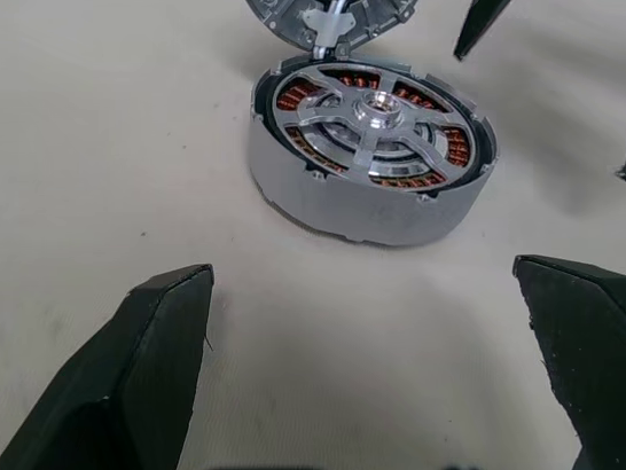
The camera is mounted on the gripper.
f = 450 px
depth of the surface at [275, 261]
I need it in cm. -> The camera is 13.4 cm from the surface at [275, 261].
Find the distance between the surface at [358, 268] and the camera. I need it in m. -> That's 0.138 m.
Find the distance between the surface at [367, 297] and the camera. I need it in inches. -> Somewhere near 5.2 in.
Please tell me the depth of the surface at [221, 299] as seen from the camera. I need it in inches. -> Roughly 4.8 in from the viewpoint.
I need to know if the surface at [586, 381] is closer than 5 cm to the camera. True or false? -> False.
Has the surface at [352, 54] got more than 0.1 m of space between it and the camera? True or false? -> True.
